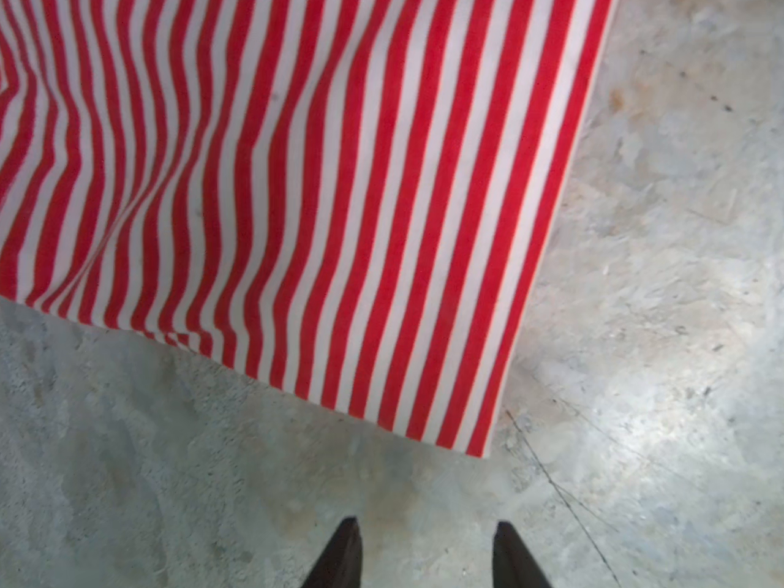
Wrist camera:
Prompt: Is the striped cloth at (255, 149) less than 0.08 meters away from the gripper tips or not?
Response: nope

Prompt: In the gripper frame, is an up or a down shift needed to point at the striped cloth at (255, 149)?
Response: up

